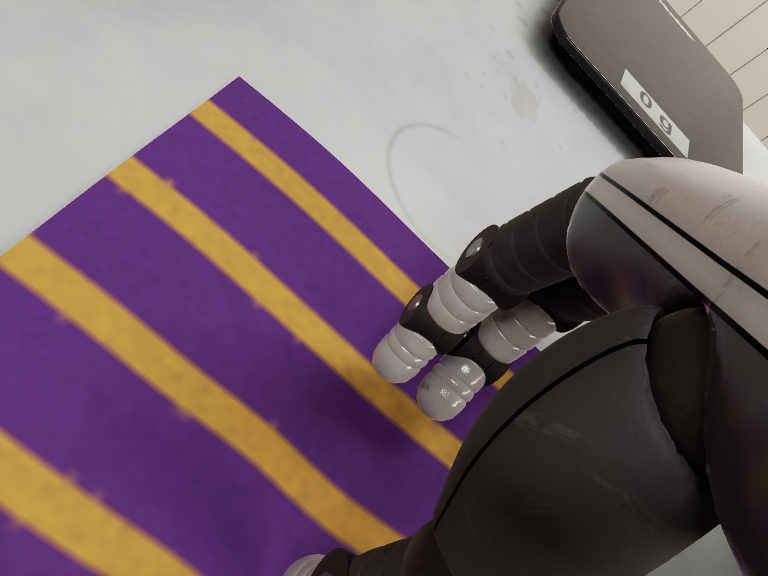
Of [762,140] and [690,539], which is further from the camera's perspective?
[762,140]

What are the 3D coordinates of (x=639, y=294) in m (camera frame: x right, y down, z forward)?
(0.036, 0.001, 0.099)

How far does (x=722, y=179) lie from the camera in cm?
10.4

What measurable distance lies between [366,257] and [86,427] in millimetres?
105

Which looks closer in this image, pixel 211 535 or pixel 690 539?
pixel 690 539

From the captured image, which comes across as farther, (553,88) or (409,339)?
(553,88)

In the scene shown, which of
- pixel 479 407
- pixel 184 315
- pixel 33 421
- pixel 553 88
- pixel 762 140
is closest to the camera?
pixel 33 421

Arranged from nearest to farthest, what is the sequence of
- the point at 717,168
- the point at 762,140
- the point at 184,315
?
1. the point at 717,168
2. the point at 184,315
3. the point at 762,140

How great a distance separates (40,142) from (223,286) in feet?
0.189

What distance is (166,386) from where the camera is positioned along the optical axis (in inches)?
6.49

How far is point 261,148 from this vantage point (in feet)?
0.723

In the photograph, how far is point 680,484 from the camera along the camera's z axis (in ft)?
0.257

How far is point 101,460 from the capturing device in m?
0.148

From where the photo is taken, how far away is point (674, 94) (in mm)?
450

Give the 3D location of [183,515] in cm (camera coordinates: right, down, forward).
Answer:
(-4.4, 5.0, 15.4)

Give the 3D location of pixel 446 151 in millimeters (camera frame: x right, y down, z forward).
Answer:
(26, -56, 287)

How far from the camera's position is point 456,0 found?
0.358 meters

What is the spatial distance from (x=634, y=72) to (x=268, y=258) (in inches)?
12.28

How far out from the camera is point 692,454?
0.079 metres

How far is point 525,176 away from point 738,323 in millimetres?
252

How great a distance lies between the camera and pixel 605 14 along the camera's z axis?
0.438 metres

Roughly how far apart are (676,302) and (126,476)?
11.8 cm

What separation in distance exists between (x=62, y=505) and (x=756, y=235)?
13.3cm
